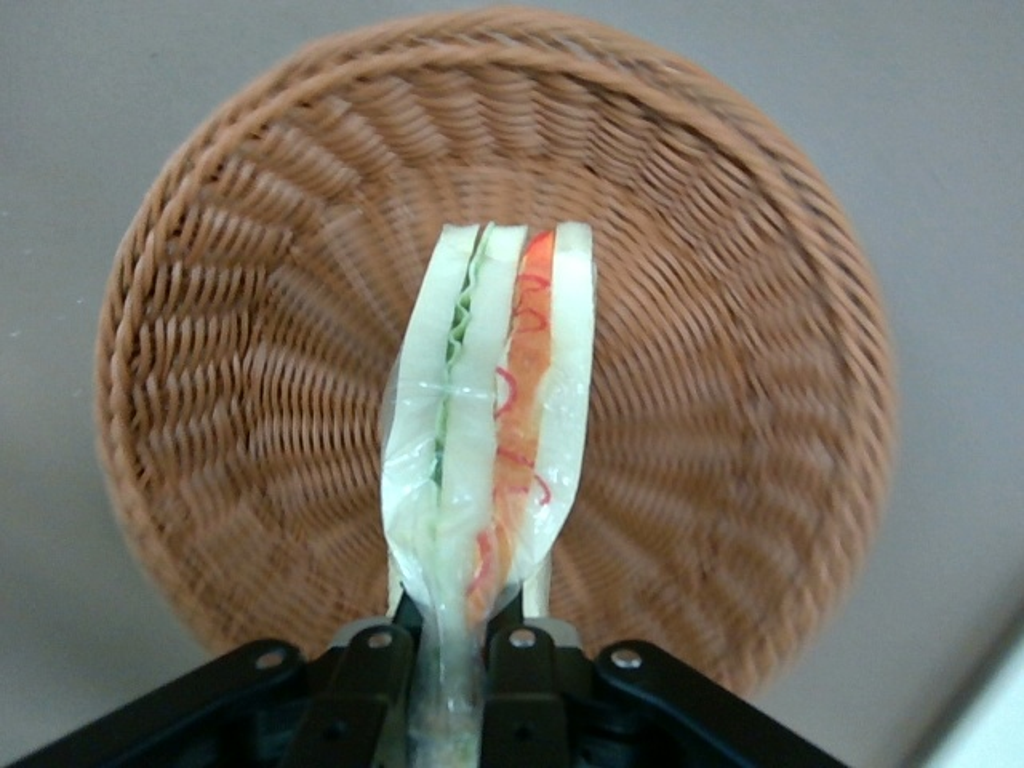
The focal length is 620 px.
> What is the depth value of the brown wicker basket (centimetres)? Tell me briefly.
Roughly 25.9 centimetres.
